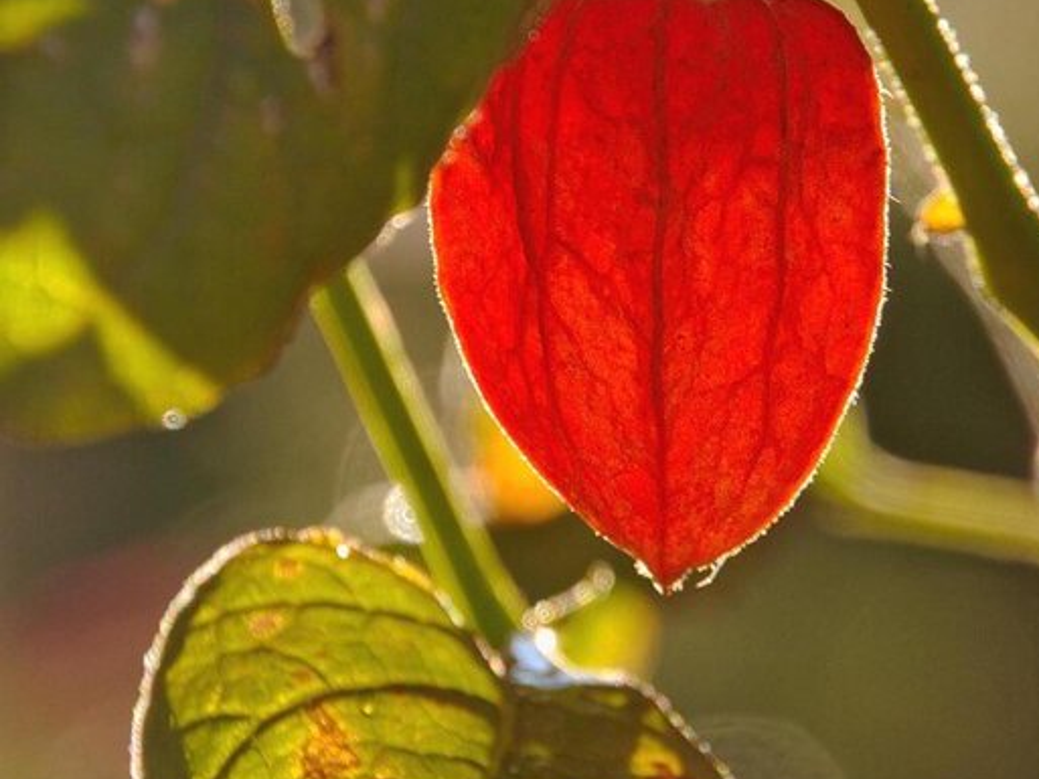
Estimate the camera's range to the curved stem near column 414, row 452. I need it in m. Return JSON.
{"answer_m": 0.410}
